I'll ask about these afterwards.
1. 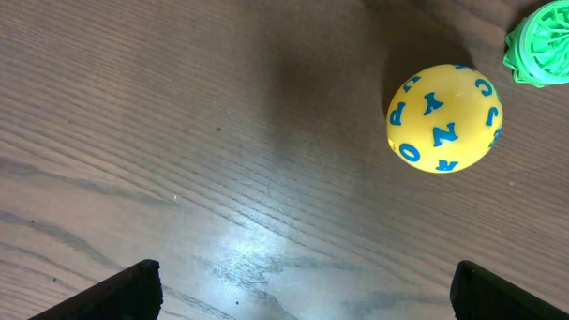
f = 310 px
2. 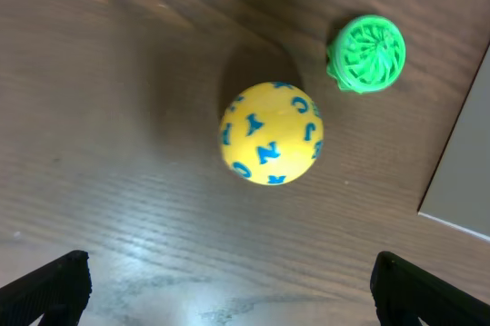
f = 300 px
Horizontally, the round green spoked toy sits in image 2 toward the right.
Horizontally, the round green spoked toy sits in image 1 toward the right.
